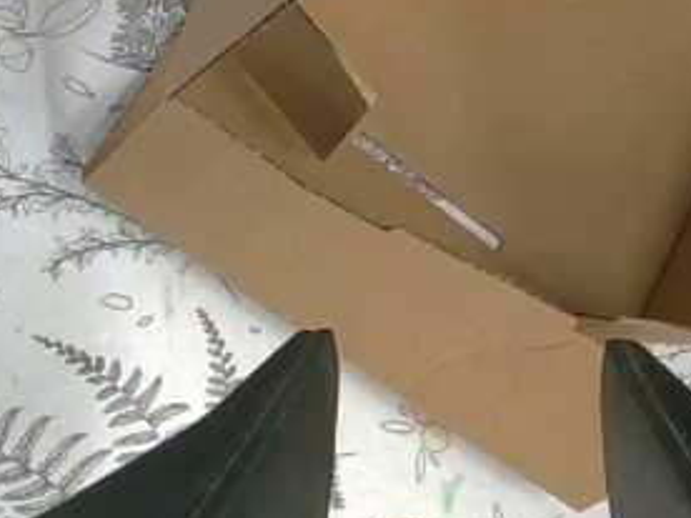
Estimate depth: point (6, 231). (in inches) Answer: 11.5 in
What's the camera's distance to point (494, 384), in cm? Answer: 29.9 cm
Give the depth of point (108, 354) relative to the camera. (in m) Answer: 0.300 m
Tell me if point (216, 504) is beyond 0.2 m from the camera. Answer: No
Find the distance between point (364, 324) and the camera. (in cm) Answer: 29.6 cm
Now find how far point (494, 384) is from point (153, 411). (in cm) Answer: 9.3 cm
